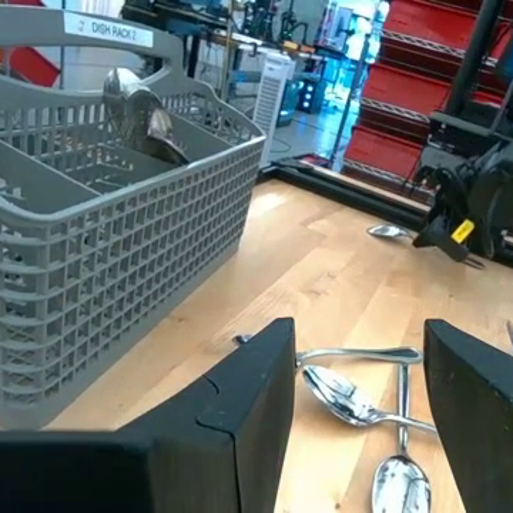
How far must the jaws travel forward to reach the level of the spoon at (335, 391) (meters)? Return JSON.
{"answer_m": 0.190}

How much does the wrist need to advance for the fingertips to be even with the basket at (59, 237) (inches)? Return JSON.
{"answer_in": 4.6}

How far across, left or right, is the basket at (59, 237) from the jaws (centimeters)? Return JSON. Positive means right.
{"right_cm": -13.9}

